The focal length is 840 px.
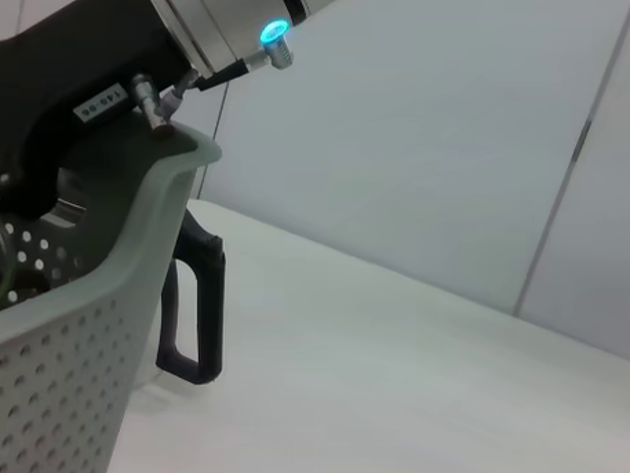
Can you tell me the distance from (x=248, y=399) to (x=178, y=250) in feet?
0.422

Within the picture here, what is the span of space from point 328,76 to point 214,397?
480 mm

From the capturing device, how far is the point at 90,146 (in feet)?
1.227

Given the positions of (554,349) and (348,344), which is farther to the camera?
(554,349)

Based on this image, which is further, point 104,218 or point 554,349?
point 554,349

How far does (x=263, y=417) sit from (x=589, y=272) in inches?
18.58

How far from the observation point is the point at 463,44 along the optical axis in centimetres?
87.9

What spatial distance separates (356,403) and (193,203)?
17.39 inches

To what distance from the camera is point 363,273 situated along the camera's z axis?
906 millimetres

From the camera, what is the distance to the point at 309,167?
96.1 cm

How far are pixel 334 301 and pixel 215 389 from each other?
0.253 meters

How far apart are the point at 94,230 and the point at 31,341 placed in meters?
0.137

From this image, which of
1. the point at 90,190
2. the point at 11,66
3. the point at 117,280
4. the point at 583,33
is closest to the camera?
the point at 117,280

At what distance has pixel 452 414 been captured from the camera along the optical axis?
637 mm

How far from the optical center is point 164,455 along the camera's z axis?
475 millimetres

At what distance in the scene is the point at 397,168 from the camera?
92.8 centimetres

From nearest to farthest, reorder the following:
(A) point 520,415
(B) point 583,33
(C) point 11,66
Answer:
(C) point 11,66, (A) point 520,415, (B) point 583,33

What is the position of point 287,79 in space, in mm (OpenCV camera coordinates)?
(-31, -178, 948)

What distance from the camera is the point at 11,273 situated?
39.9 cm

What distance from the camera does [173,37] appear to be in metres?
0.320

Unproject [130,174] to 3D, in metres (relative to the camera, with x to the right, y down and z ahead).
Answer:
(-0.081, -0.027, 0.368)

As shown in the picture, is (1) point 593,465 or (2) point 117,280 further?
(1) point 593,465

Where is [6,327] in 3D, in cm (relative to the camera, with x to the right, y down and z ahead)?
(-8.1, 2.4, 22.3)
